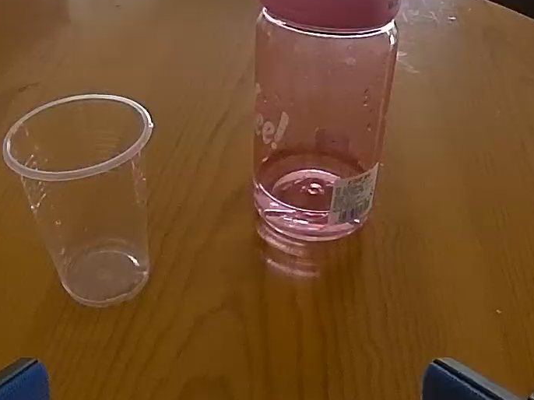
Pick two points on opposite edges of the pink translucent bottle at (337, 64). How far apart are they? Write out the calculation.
Real span ≈ 6.5 cm
Edges: (256, 68), (395, 62)
Apparent span = sqrt((395 - 256)^2 + (68 - 62)^2) = 139 px
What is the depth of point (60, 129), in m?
0.265
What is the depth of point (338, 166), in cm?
27.9
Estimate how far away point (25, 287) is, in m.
0.289
